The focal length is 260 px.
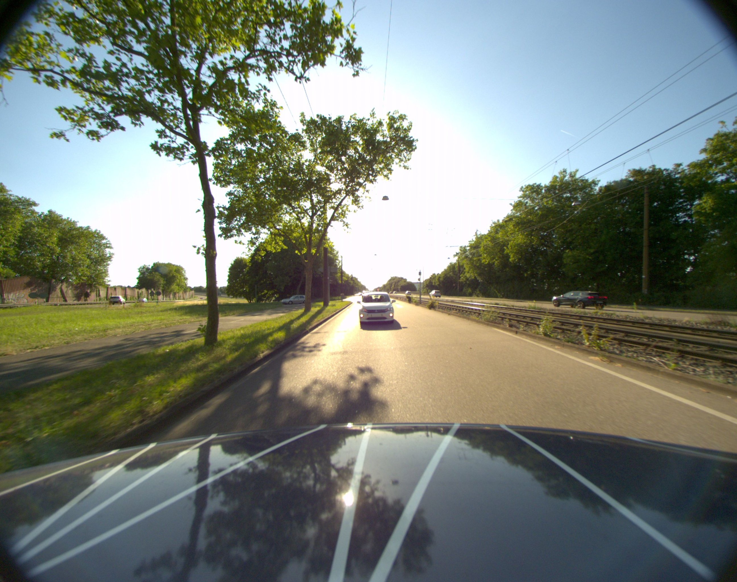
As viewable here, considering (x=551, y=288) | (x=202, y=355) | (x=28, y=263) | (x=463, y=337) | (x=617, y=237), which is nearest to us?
(x=202, y=355)

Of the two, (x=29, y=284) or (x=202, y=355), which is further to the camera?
(x=29, y=284)

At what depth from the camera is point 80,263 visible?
49.5 m

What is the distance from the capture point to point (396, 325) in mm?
12018

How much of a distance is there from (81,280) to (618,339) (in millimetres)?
83589

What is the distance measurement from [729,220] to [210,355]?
35.5 meters

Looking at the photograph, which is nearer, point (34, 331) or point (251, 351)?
point (251, 351)

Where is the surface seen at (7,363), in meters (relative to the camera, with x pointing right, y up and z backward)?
(-9.20, -1.75, -6.56)

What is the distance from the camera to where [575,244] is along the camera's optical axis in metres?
32.7

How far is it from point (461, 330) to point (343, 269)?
65.5m

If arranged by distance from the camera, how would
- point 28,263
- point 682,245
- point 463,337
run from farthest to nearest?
point 28,263 > point 682,245 > point 463,337

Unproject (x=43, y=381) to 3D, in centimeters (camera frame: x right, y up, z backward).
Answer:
(-663, -178, -526)

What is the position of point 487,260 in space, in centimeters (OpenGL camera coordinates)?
(2281, 648, -5014)

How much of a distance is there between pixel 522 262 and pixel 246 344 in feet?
144

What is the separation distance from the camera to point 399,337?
9.05 metres

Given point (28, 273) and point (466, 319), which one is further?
point (28, 273)

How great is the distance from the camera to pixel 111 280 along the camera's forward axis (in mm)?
60896

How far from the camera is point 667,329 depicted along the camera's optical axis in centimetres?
981

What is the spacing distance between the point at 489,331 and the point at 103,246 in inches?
3245

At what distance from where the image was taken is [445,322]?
12.4 m

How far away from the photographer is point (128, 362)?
668 centimetres

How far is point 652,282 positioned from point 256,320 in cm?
3728

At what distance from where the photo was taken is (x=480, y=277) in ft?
187
